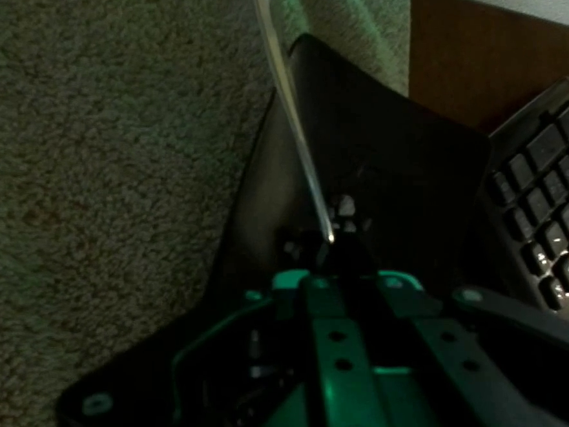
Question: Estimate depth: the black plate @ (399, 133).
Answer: 19.6 cm

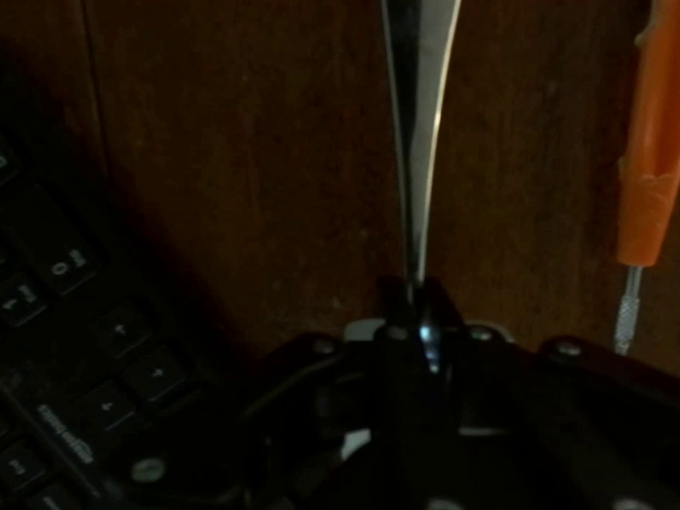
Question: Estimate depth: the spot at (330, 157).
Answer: 18.0 cm

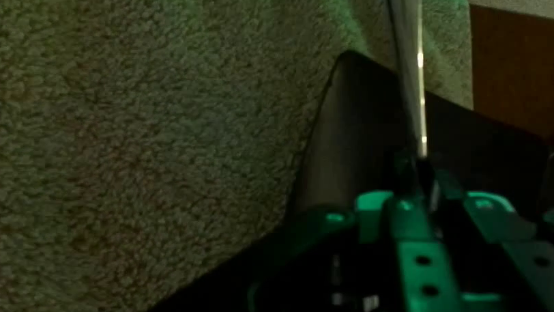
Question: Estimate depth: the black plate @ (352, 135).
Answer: 18.4 cm

